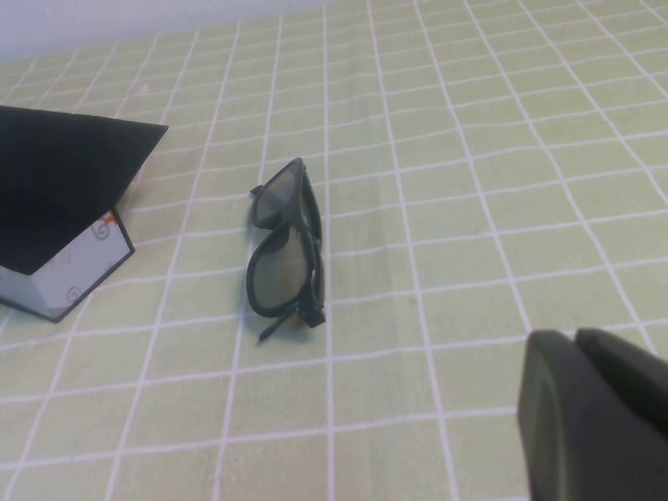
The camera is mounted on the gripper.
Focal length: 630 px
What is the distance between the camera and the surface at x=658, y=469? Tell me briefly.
Somewhere near 7.2cm.
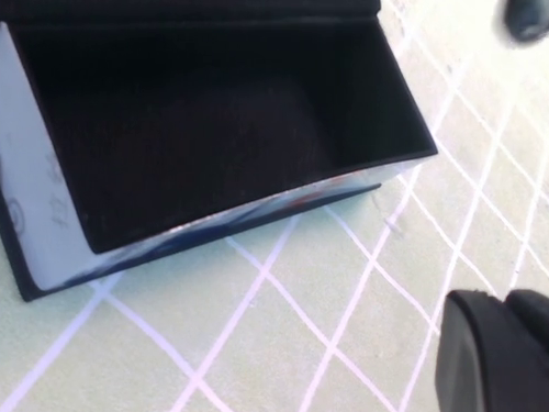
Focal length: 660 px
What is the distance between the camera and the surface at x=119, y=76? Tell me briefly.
Somewhere near 21.0cm.
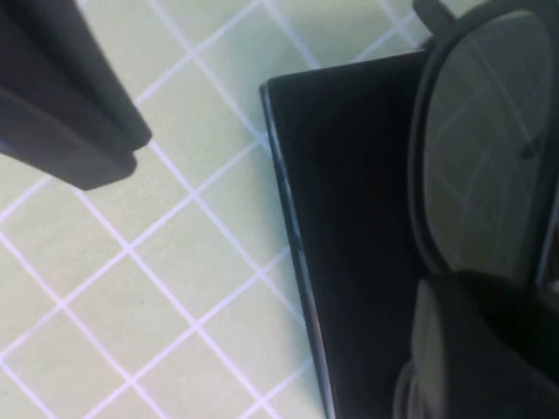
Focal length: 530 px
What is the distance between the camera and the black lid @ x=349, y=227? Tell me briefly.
Somewhere near 20.6cm.
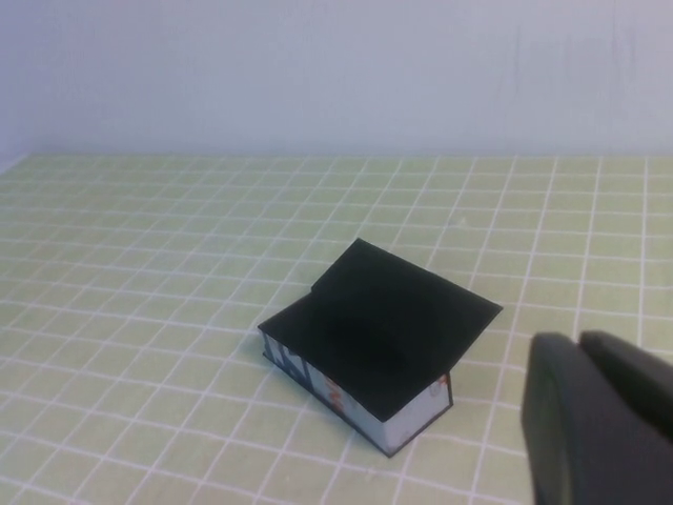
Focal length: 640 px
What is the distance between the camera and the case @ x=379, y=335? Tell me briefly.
Somewhere near 50.1cm.
